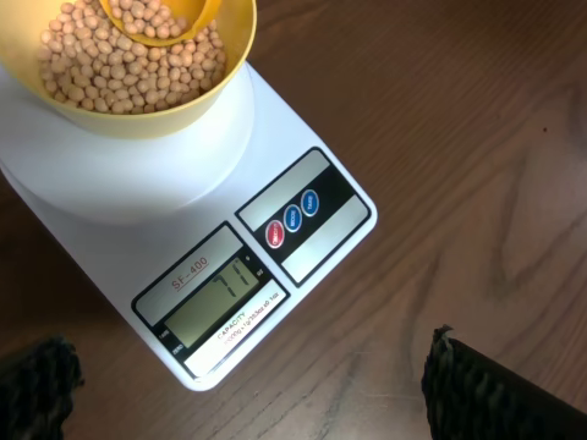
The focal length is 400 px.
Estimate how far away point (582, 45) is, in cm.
33.7
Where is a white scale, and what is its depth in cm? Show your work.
Position in the image: (207, 218)
Opposite edges: (69, 254), (264, 83)
Span in the image = sqrt((264 - 69)^2 + (254 - 83)^2) = 259 px
True span: about 15.0 cm
Distance = focal length * true span / span in the image = 400 * 15.0 / 259 = 23.2 cm
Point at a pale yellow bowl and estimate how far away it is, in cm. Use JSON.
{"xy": [14, 18], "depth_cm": 18.6}
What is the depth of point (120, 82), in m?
0.198
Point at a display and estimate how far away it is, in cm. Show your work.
Position in the image: (234, 281)
Opposite edges: (175, 335), (248, 269)
Span in the image = sqrt((248 - 175)^2 + (335 - 269)^2) = 98 px
True span: about 5.2 cm
Distance = focal length * true span / span in the image = 400 * 5.2 / 98 = 21.2 cm
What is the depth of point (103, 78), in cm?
19.8
